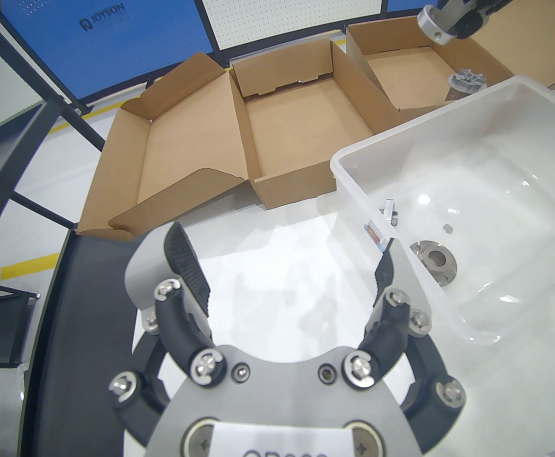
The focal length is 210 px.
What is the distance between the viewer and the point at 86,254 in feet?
1.666

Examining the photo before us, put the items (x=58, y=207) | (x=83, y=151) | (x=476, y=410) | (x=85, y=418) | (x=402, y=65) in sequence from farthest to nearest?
(x=83, y=151) → (x=58, y=207) → (x=402, y=65) → (x=85, y=418) → (x=476, y=410)

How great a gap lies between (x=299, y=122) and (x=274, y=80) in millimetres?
112

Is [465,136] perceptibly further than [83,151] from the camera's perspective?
No

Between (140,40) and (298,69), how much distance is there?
0.984 meters

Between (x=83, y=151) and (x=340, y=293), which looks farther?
(x=83, y=151)

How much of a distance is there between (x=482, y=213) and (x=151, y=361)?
36.7 centimetres

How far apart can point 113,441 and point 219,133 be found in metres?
0.533

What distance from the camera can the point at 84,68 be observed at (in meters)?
0.942

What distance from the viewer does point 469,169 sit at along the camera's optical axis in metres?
0.279

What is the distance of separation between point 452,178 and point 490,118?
3.82 inches

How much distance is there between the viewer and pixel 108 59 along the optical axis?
3.037 feet

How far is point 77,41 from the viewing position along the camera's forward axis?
84.0cm

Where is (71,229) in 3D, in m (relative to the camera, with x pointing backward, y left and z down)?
(-0.549, 0.556, -0.002)

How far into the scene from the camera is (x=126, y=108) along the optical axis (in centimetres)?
38.4

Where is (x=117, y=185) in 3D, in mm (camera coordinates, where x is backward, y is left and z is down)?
(-314, 239, -70)

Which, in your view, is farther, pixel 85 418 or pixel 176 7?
pixel 176 7

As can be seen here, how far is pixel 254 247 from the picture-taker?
0.282m

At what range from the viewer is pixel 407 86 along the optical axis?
378 millimetres

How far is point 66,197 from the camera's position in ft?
2.571

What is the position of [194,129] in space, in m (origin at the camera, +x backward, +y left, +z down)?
(-0.351, 0.130, -0.173)

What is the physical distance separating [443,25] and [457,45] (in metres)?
0.272

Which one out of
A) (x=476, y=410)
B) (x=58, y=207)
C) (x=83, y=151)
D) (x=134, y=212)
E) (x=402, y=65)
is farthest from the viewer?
(x=83, y=151)
